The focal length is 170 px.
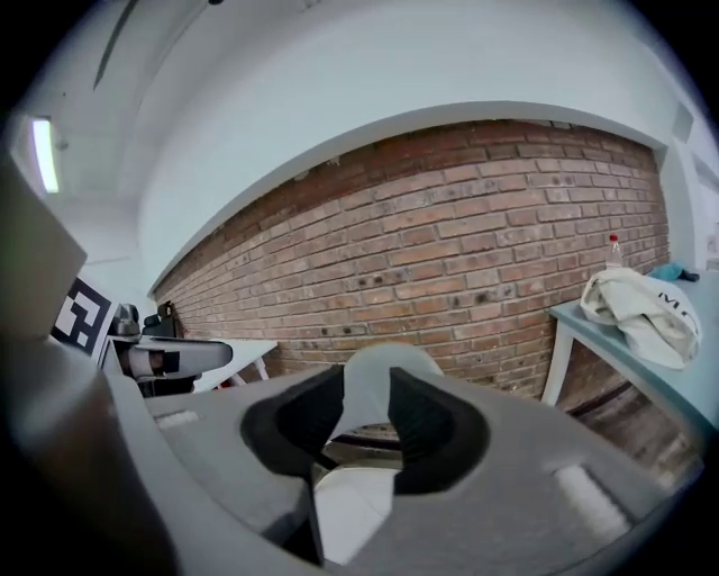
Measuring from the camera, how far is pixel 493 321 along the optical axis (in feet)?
1.652

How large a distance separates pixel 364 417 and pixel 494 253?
68.0 cm

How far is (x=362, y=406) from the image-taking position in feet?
1.545

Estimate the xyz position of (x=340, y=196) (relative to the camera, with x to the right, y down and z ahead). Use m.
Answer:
(-0.081, -0.321, 0.578)

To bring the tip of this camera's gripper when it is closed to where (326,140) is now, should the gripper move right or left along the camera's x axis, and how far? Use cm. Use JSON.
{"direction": "left", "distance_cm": 10.5}

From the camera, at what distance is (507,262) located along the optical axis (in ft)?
1.508

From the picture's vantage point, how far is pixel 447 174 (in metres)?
0.463

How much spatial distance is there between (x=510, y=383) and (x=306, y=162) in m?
1.157

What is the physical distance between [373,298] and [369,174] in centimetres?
44.2

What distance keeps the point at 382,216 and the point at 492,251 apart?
0.385m

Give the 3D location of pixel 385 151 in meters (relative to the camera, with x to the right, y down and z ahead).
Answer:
(0.079, -0.461, 0.499)

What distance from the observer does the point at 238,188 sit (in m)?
0.549

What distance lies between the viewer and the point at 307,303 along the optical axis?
27.82 inches

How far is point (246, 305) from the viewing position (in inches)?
32.98

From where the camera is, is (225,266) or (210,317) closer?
(225,266)

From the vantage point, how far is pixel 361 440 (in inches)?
31.03

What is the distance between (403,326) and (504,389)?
1.758 feet

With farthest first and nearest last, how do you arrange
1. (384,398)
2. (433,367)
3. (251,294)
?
(251,294)
(384,398)
(433,367)

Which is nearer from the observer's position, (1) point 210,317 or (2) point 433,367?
(2) point 433,367

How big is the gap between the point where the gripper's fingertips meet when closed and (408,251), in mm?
498

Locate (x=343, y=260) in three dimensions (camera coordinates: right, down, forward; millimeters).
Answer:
(-74, -89, 623)

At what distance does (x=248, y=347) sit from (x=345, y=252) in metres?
0.739

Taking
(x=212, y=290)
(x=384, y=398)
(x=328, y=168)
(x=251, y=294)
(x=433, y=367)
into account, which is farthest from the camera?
(x=212, y=290)

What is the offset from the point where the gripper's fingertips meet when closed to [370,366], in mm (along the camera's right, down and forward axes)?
(28, 189, 370)

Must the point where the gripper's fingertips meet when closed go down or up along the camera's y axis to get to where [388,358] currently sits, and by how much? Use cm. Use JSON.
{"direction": "down", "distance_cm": 15.9}

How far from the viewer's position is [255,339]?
869mm

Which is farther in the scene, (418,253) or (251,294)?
(251,294)
